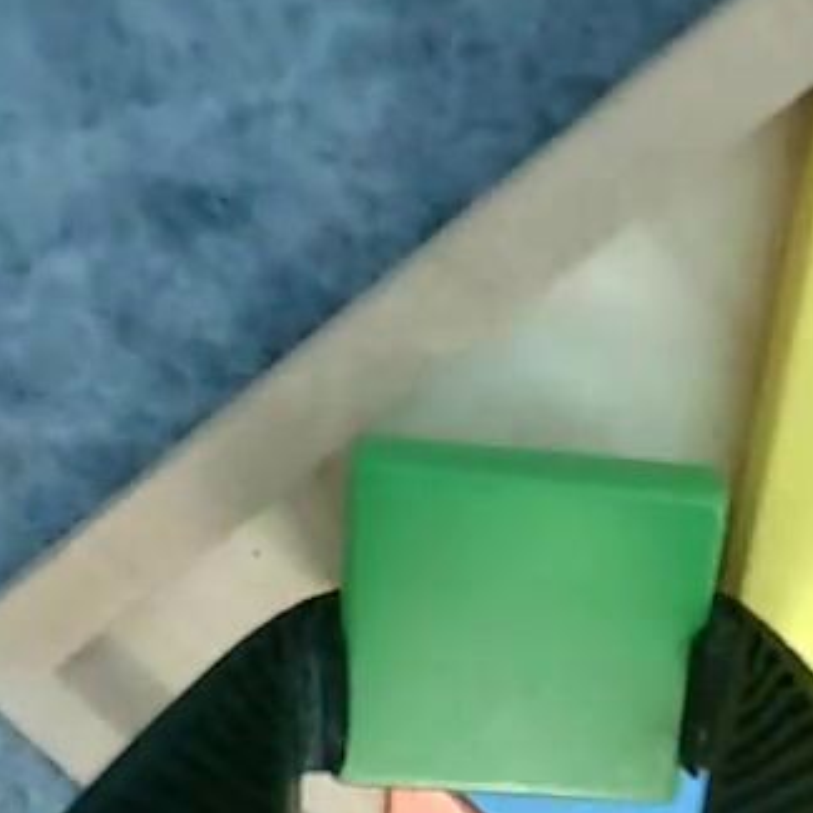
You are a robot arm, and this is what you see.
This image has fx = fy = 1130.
If someone slid the green square at 525,588 over to the wooden tray at 580,312, would it travel up or down in the frame? -> Up
Is the green square at 525,588 over 1.5 centimeters across? Reply YES or NO. -> YES
Assuming the camera doesn't move, which way should the wooden tray at 580,312 be pushed sideways so it sits in the horizontal centre of the image? -> Left
